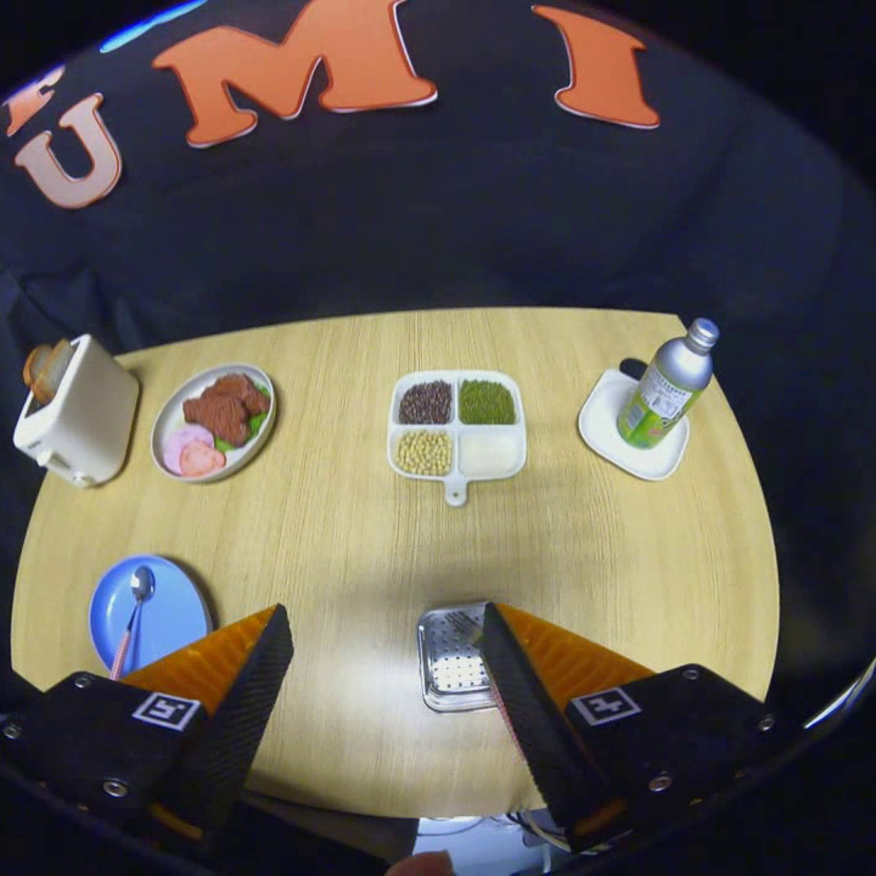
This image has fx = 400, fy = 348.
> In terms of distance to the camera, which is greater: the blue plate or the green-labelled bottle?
the blue plate
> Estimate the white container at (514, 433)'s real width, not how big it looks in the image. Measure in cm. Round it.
approximately 16 cm
